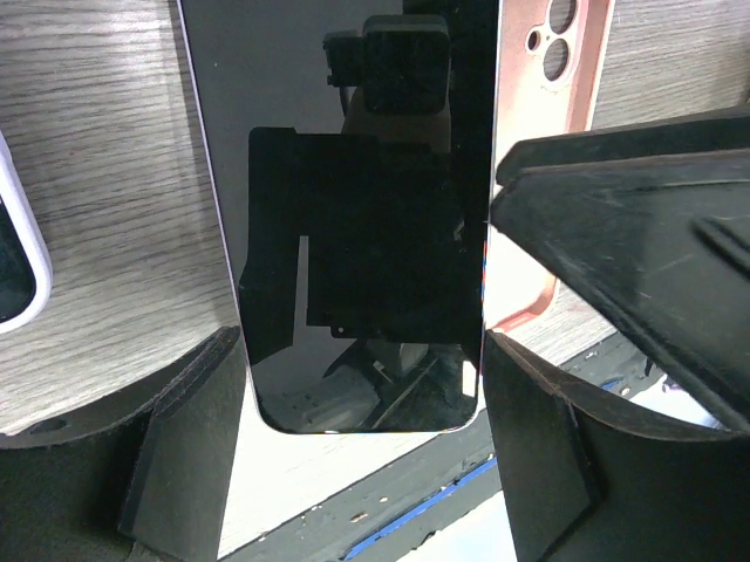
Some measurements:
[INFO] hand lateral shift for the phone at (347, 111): Left: 0.4 centimetres
